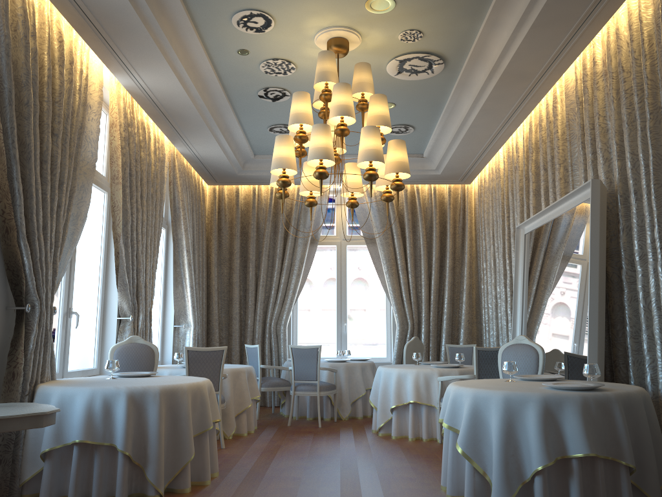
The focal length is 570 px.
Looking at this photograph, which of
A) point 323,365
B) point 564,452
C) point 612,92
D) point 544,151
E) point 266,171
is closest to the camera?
point 564,452

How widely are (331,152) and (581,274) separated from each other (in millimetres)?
2630

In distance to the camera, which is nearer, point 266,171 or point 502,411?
point 502,411

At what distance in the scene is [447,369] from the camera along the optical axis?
6915 mm

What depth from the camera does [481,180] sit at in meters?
10.3

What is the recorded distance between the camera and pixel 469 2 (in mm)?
5405

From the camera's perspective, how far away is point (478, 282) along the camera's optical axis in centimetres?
1058

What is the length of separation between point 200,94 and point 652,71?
15.9ft

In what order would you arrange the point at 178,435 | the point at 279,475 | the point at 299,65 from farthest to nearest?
the point at 299,65 > the point at 279,475 > the point at 178,435

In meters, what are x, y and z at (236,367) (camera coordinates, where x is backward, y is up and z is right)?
(-7.27, -1.51, -1.20)

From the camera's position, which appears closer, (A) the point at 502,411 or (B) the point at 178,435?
(A) the point at 502,411

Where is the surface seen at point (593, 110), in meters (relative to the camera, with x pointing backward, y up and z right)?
(-5.85, 1.40, 2.68)

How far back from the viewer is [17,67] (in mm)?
4636

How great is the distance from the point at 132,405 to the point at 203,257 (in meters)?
6.12

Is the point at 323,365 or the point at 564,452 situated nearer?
the point at 564,452

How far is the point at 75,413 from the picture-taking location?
4.30m

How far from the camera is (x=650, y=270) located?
471 centimetres

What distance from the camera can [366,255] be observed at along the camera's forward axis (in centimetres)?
1754

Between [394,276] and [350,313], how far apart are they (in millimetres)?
7038

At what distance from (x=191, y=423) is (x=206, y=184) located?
7085 millimetres

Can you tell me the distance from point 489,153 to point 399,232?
2.38 metres

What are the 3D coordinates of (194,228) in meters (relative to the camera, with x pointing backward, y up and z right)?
(-9.69, 0.33, -2.30)

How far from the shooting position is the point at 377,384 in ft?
24.6
